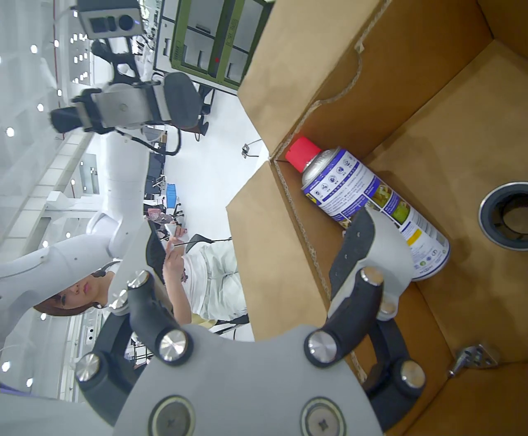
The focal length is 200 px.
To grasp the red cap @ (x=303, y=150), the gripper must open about 0.032 m.
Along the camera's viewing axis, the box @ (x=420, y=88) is 0.210 m out.
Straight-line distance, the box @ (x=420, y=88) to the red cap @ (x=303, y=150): 0.158 m.
